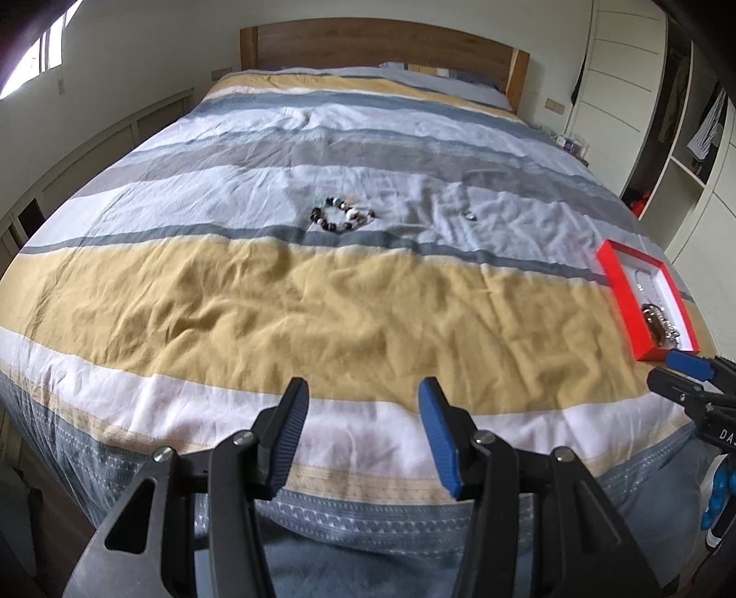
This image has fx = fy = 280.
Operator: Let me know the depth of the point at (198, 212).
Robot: 324 millimeters.
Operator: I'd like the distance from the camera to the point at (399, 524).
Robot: 138 millimeters.
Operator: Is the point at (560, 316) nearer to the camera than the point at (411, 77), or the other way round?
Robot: The point at (560, 316).
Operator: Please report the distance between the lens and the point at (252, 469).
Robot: 65 millimeters.
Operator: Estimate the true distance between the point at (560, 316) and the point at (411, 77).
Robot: 1540 millimeters.
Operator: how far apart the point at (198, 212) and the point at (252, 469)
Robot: 371 millimeters.
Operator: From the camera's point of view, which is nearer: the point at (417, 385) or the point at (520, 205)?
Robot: The point at (417, 385).
